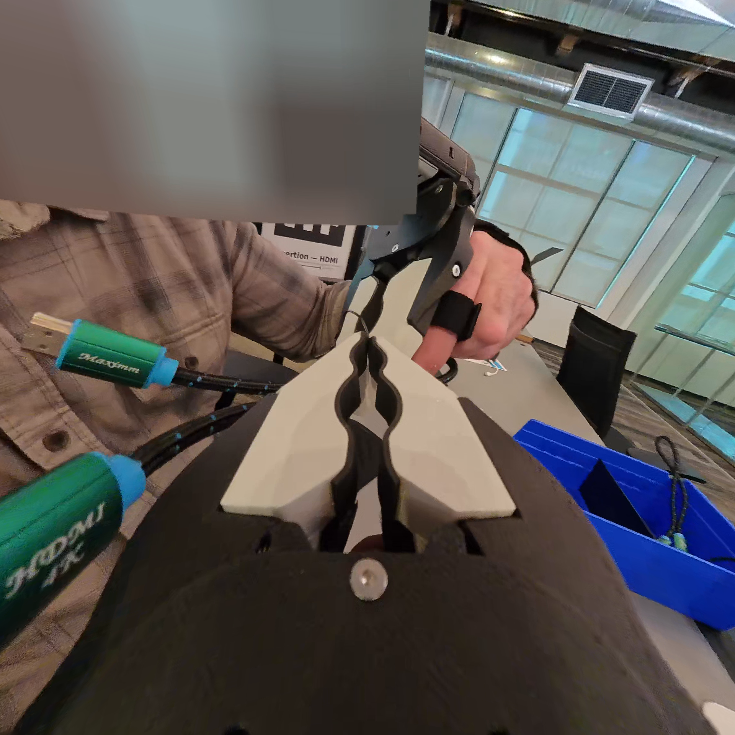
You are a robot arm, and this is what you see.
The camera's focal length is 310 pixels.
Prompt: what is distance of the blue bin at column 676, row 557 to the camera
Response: 14.8in

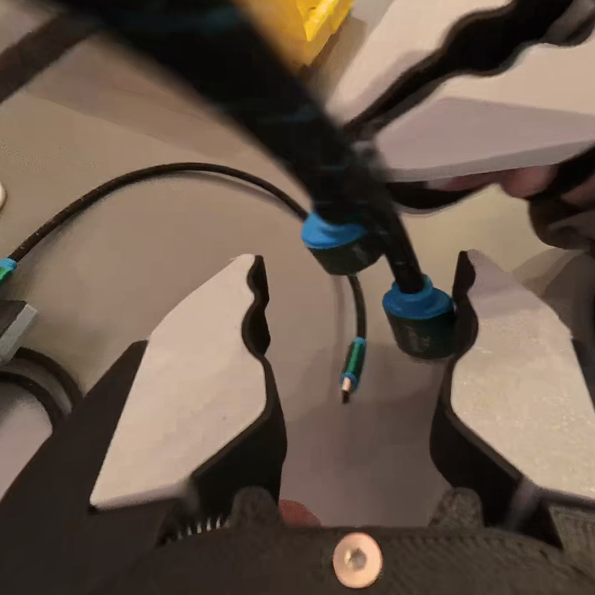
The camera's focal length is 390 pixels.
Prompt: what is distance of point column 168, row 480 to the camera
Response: 2.6in

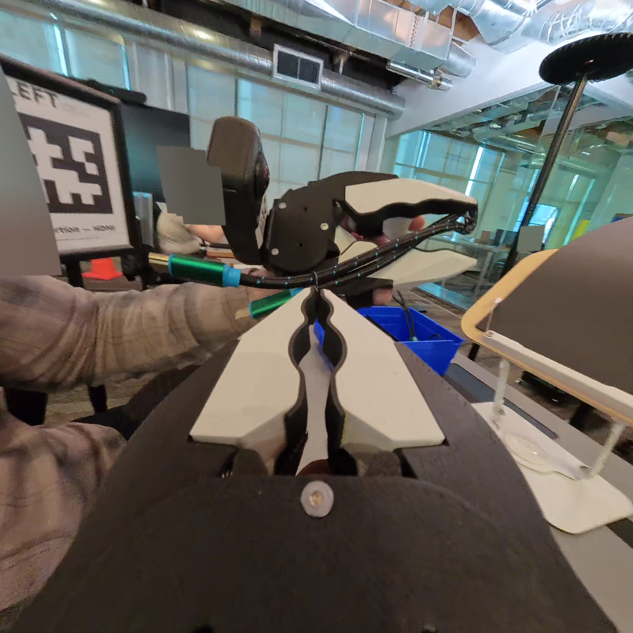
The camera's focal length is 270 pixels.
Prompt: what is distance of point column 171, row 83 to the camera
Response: 148.0in

